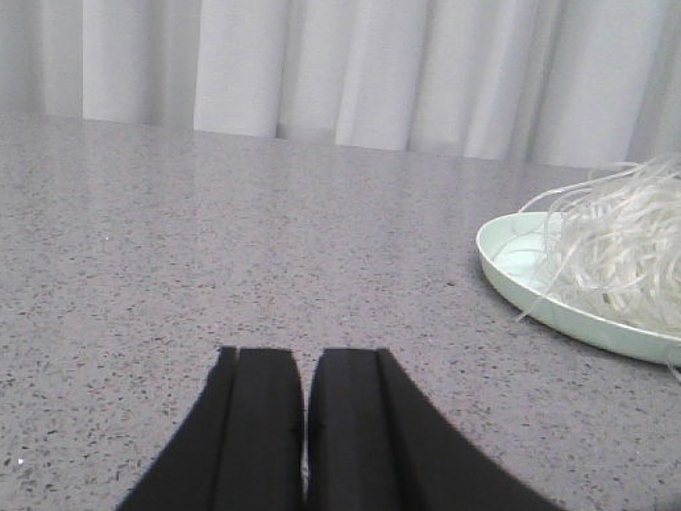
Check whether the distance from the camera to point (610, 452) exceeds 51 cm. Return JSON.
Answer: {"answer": false}
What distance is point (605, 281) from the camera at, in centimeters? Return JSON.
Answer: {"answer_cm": 33}
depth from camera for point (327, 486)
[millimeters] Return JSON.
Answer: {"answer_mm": 81}
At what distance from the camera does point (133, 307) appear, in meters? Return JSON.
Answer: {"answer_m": 0.33}
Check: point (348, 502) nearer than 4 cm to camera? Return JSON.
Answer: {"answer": false}
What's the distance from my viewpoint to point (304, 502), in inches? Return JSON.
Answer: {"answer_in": 3}
